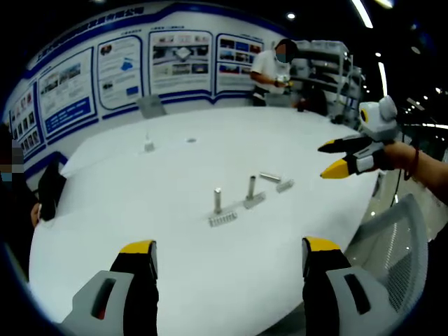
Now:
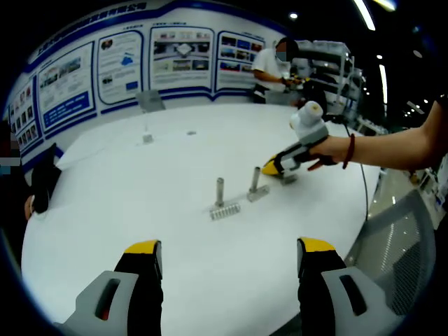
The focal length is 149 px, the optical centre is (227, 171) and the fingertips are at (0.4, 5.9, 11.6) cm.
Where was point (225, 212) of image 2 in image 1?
[222, 219]
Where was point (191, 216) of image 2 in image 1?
[191, 223]
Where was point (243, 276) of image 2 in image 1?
[239, 277]
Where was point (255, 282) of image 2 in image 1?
[251, 283]
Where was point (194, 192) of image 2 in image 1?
[194, 201]
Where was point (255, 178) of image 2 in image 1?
[251, 186]
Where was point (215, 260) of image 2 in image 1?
[214, 263]
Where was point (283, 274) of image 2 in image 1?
[281, 276]
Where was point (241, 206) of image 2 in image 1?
[238, 213]
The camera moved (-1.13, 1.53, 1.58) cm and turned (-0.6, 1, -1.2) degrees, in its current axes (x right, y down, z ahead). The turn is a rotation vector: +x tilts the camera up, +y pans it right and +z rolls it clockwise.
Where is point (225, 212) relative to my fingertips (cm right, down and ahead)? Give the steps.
In image 1: (222, 219)
Lens distortion: small
With the camera's turn undone = (222, 219) rotated by (0.6, -1, 1.2) degrees = (218, 217)
Parallax in x = 218 - 225 = -7 px, too small to triangulate
Estimated depth: about 25.6 cm
Right of the camera: about -0.3 cm
Down from the camera: about 7.2 cm
From the fingertips = (right, down, depth) - fingertips = (-0.3, 7.2, 25.6) - (0.4, 5.9, 11.6) = (-0.7, 1.3, 14.0) cm
Between the fingers? no
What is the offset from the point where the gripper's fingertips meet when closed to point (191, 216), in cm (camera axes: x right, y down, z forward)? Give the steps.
In image 1: (191, 223)
Lens distortion: small
With the camera's turn undone = (191, 223) rotated by (0.6, -1, 1.2) degrees = (187, 221)
Parallax in y = 221 - 216 = 5 px, too small to triangulate
Estimated depth: about 24.5 cm
Right of the camera: about -6.2 cm
Down from the camera: about 7.8 cm
From the fingertips = (right, down, depth) - fingertips = (-6.2, 7.8, 24.5) - (0.4, 5.9, 11.6) = (-6.6, 1.9, 12.9) cm
Between the fingers? no
